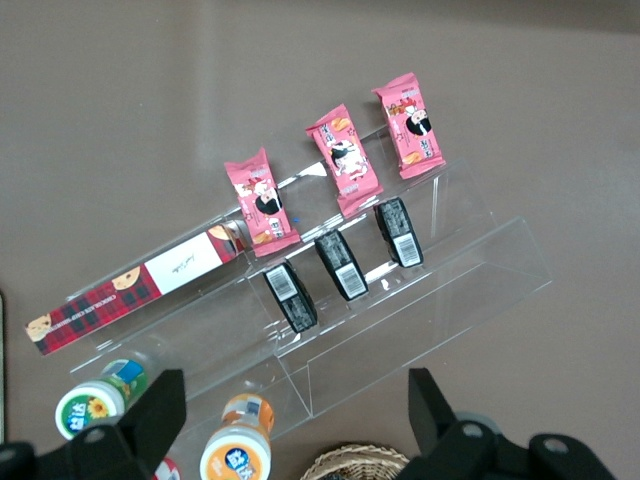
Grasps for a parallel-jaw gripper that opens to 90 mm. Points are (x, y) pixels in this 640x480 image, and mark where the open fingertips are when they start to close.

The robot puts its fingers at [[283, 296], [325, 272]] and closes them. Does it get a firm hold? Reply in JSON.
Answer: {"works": false, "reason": "finger_hits_object"}

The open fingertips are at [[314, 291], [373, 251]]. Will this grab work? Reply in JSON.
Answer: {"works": true}

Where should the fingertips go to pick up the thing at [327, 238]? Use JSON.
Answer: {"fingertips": [[318, 275], [360, 253]]}

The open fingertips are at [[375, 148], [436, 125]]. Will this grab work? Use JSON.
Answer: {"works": true}

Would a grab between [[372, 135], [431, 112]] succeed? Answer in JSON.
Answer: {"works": true}

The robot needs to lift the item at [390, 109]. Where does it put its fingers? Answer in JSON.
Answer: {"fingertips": [[372, 142], [436, 121]]}

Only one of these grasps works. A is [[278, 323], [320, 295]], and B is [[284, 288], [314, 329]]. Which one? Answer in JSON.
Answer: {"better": "A", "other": "finger_hits_object"}

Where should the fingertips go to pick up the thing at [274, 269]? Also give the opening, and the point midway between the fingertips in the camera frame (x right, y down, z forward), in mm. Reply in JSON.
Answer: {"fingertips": [[271, 304], [312, 283]], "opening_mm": 51, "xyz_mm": [-35, 58, 420]}

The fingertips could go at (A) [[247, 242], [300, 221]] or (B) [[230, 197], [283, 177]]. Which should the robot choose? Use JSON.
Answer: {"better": "B", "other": "blocked"}

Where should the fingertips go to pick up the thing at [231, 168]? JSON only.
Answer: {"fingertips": [[232, 198], [294, 210]]}

